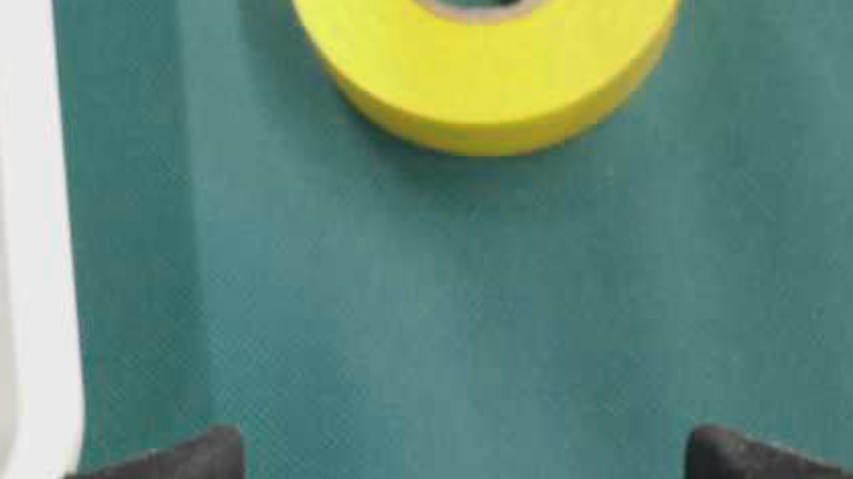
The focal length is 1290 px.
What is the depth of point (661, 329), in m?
0.239
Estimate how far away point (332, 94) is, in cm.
25.0
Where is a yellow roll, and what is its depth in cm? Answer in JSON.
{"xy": [598, 51], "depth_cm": 22.7}
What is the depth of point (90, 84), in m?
0.254
